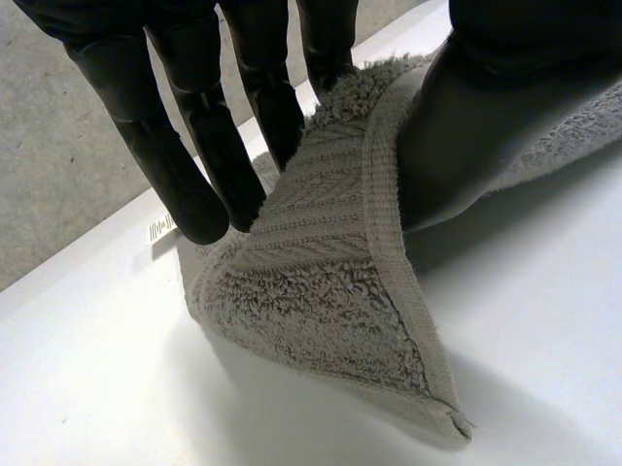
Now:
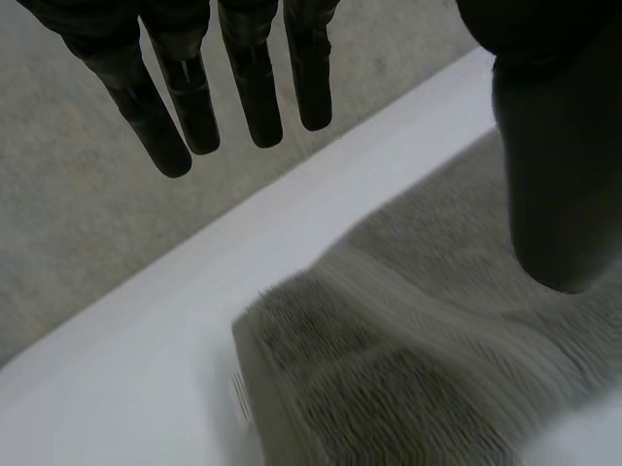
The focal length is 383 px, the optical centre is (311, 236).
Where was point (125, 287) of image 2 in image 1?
[33, 274]
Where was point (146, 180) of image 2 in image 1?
[46, 168]
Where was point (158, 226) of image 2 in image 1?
[65, 214]
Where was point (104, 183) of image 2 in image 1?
[0, 173]
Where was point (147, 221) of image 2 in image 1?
[52, 209]
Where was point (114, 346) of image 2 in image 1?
[17, 322]
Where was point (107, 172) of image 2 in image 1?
[2, 162]
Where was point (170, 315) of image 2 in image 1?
[72, 287]
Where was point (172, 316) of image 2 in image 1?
[74, 288]
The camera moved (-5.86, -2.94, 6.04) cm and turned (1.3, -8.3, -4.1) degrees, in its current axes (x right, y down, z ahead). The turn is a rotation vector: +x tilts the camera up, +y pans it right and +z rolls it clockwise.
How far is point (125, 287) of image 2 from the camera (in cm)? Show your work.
In image 1: (33, 274)
Lens distortion: small
With the camera's turn undone = (33, 274) rotated by (-1.3, 8.3, 4.1) degrees = (108, 263)
Shift in y = 263 - 287 = -24 px
Pixels from centre = 263 - 236 = 27 px
Depth = (focal length · move down - pixels from centre · move ahead) / shift = (383 · (-2.94) - 27 · 6.04) / (-24) = (-1126.02 - 163.08) / (-24) = -1289.1 / (-24) = 53.7 cm
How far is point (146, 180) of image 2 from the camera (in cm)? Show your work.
In image 1: (46, 168)
Lens distortion: small
With the camera's turn undone = (46, 168) rotated by (-1.3, 8.3, 4.1) degrees = (126, 167)
Shift in x = 126 - 146 = -20 px
Pixels from centre = 126 - 311 = -185 px
Depth = (focal length · move right - pixels from centre · move ahead) / shift = (383 · (-5.86) - (-185) · 6.04) / (-20) = (-2244.38 - (-1117.4)) / (-20) = -1126.98 / (-20) = 56.3 cm
